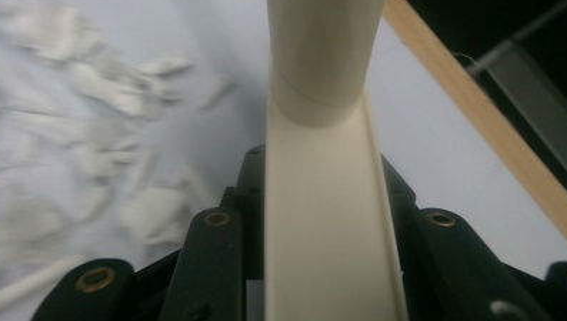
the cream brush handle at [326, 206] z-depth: 78 mm
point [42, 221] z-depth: 102 mm
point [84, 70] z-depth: 131 mm
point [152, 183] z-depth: 122 mm
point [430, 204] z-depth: 181 mm
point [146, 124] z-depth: 131 mm
